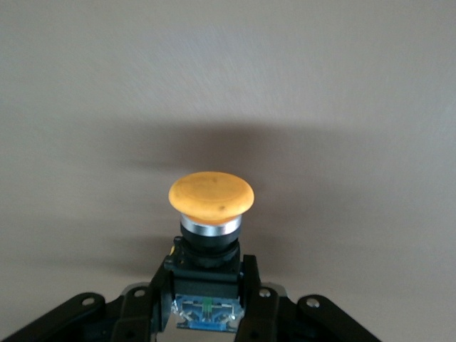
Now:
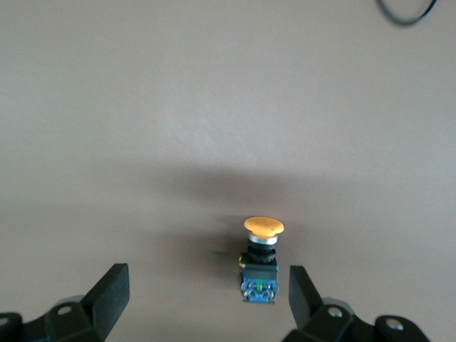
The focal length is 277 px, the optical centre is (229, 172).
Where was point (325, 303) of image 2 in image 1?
on the gripper
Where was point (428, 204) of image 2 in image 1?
out of view
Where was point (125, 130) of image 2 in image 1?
out of view
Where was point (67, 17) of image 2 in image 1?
out of view
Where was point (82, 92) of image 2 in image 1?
out of view
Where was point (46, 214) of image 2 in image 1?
out of view
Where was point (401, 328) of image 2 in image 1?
on the gripper
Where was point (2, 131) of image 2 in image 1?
out of view
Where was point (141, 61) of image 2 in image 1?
out of view
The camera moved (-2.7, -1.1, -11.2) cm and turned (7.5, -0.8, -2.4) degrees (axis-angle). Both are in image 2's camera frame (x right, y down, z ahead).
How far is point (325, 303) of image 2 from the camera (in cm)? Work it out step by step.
In image 1: it moves with the camera, so can't triangulate
Estimated depth ≈ 11.6 cm
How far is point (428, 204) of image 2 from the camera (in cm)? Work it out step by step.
In image 1: out of view, so can't triangulate
Estimated depth ≈ 28.6 cm
